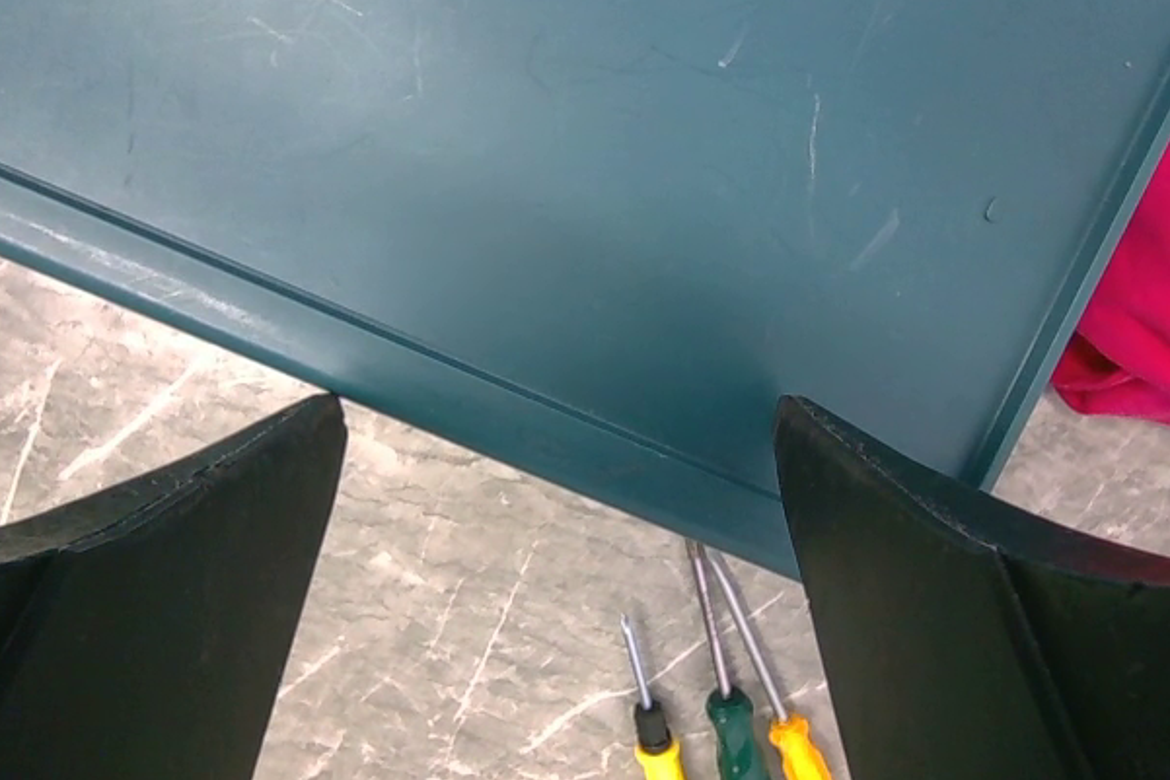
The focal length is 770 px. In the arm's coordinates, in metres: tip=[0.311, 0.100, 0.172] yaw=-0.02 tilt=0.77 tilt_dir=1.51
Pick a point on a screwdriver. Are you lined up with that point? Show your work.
Screwdriver: at (655, 744)
Where the gripper would land if it went straight down: (554, 411)
Offset right in the image ≈ 0.041 m
Offset up in the image ≈ -0.179 m
Image right, in the arm's axes = (cos(yaw), sin(yaw)) = (cos(-0.02), sin(-0.02)) = (1.000, -0.020)
Image up, in the arm's axes = (-sin(yaw), cos(yaw)) = (0.020, 1.000)
Move = offset right × image right + offset up × image up = 0.041 × (1.000, -0.020) + (-0.179) × (0.020, 1.000) = (0.037, -0.180) m
Target = tip + move = (0.311, 0.100) + (0.037, -0.180) = (0.348, -0.080) m
Distance to move = √(0.037² + (-0.180)²) = 0.184 m
Lined up (within 0.02 m)? 0.184 ≥ 0.02, so no
